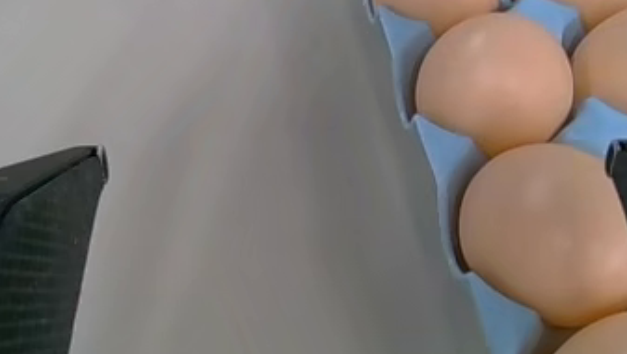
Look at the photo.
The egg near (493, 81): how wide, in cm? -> 3.8 cm wide.
